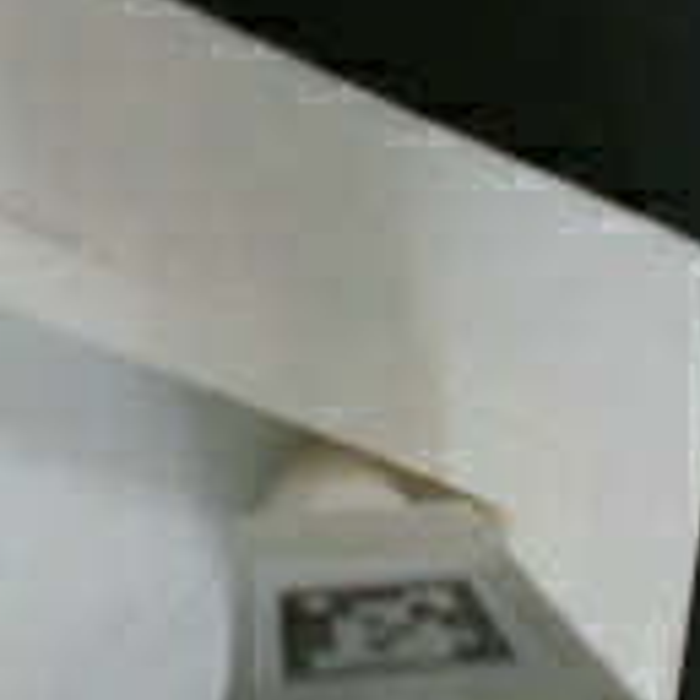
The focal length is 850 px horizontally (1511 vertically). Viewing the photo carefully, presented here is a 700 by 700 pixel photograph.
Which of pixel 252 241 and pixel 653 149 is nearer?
pixel 252 241

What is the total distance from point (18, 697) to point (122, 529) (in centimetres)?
2.2

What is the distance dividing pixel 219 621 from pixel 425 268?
51mm

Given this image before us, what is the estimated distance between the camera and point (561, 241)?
11.9 centimetres

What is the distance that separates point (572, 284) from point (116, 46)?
0.209ft

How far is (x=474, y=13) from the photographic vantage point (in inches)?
5.61

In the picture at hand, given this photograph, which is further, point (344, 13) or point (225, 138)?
point (344, 13)

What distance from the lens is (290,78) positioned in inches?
4.45

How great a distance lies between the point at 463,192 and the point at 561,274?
0.015m

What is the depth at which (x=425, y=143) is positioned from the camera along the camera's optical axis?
0.379 ft

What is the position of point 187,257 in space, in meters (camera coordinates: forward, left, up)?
(0.113, 0.021, 0.007)

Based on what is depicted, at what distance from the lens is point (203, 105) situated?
0.112 meters

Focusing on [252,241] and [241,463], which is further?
[241,463]

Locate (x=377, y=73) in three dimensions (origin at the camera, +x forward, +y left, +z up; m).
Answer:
(0.141, -0.004, 0.026)

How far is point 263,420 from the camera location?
140 millimetres

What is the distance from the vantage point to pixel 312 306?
0.377 feet

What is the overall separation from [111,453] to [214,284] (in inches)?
1.38

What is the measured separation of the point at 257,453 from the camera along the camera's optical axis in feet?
0.461

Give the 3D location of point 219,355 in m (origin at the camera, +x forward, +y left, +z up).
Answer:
(0.114, 0.017, 0.000)

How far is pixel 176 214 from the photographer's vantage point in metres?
0.112
